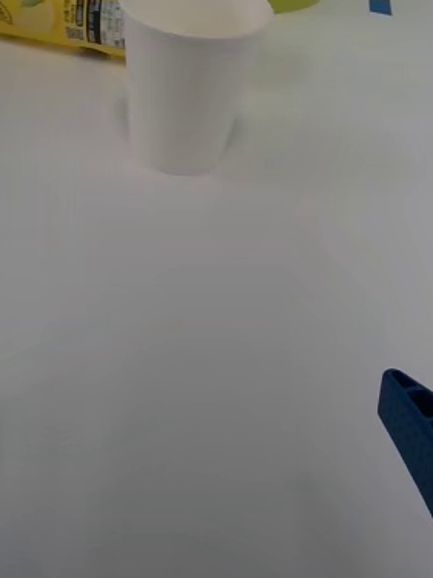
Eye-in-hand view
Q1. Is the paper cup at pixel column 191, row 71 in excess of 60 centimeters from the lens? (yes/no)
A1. No.

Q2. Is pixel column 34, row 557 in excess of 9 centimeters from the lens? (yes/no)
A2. Yes.

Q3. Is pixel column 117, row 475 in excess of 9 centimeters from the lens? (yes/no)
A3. Yes.

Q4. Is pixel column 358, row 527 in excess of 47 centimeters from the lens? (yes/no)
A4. No.

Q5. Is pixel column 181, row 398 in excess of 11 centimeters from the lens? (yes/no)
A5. Yes.

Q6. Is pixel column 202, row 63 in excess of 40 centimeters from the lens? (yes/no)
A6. No.

